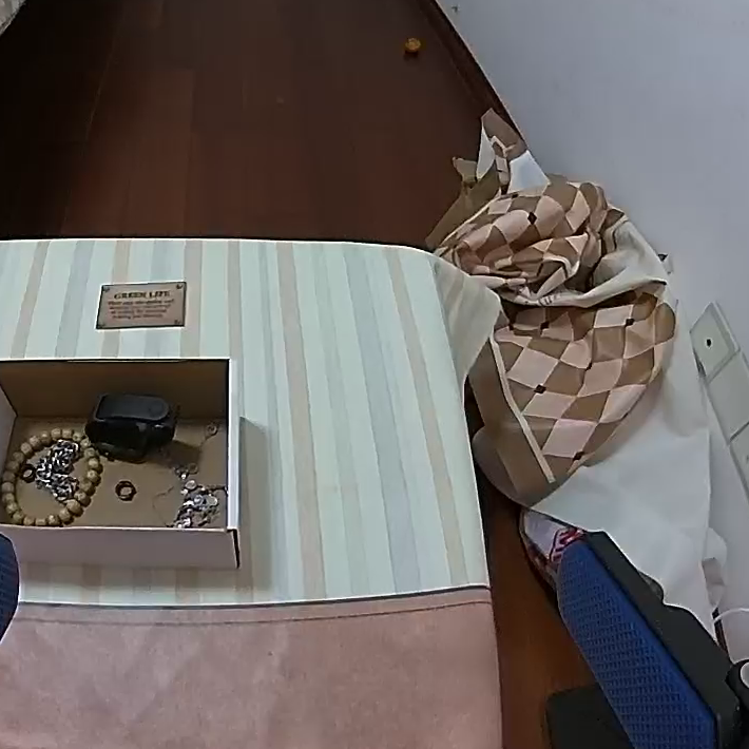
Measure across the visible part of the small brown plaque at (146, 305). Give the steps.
Physical size ≈ 7.5 cm
Opposite edges: (99, 307), (185, 304)
Size in pixels = √((185 - 99)² + (307 - 304)²) = 86 px
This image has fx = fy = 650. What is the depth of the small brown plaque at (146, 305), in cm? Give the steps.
Depth = focal length × physical size / size in pixels = 650 × 7.5 / 86 = 56.7 cm
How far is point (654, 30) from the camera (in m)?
0.788
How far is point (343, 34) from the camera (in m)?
1.783
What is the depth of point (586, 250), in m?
0.872
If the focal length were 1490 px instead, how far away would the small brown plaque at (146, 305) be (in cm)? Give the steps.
Depth = focal length × physical size / size in pixels = 1490 × 7.5 / 86 = 129.9 cm
